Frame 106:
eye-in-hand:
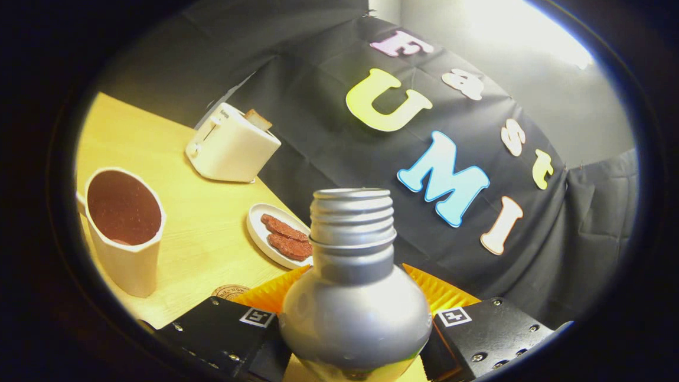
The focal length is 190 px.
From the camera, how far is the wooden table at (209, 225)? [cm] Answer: 27.6
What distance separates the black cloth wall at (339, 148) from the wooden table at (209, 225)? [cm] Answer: 50.8
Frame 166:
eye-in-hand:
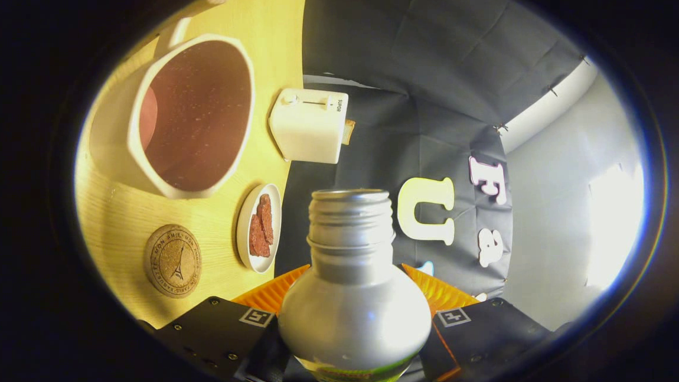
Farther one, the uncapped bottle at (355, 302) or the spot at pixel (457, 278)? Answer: spot at pixel (457, 278)
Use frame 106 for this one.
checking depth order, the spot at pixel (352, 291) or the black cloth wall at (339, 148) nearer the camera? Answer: spot at pixel (352, 291)
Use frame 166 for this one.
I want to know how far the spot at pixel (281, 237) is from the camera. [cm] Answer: 62.2
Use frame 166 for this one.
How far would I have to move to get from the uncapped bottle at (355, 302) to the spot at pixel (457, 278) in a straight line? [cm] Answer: 91.1
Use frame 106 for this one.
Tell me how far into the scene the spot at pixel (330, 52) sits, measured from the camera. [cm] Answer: 68.5
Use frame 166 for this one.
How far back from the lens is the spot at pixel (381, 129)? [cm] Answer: 77.3
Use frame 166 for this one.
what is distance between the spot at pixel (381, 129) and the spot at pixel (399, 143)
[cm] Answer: 10.5
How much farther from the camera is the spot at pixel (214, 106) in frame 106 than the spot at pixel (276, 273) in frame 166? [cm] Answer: 9.3
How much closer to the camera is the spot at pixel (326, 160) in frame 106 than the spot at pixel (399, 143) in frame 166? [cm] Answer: 10.4
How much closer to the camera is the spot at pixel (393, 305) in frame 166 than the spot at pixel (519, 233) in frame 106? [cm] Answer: 53.6
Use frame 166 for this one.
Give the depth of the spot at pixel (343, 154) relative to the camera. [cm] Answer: 72.4
